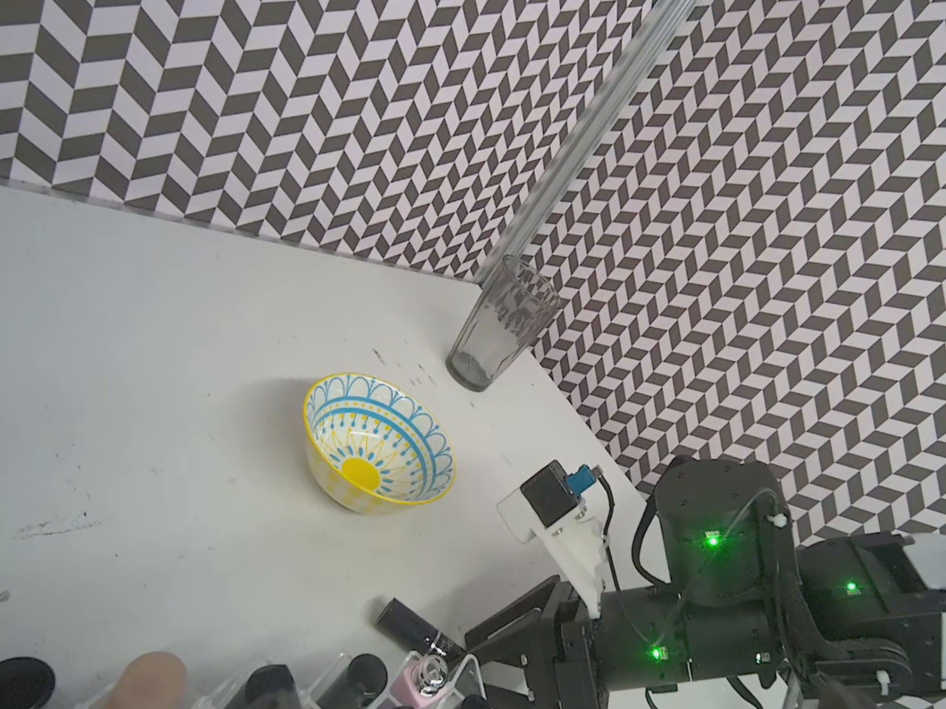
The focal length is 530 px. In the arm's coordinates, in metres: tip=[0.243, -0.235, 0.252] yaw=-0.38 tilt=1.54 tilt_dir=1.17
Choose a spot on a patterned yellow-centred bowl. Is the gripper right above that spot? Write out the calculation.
Patterned yellow-centred bowl: at (383, 455)
Spot straight below the gripper: below the picture
Error right in the picture: about -0.007 m
Error up in the picture: about 0.314 m
Picture right, in the arm's axes = (cos(yaw), sin(yaw)) = (cos(-0.38), sin(-0.38)) = (0.929, -0.371)
Picture up, in the arm's axes = (-sin(yaw), cos(yaw)) = (0.371, 0.929)
Move = error right * picture right + error up * picture up = -0.007 * (0.929, -0.371) + 0.314 * (0.371, 0.929) = (0.110, 0.294) m
New position = tip + move = (0.243, -0.235) + (0.110, 0.294) = (0.353, 0.059) m
Length of the move = sqrt(0.110^2 + 0.294^2) = 0.314 m
Lined up (within 0.02 m)? 0.314 >= 0.02, so no
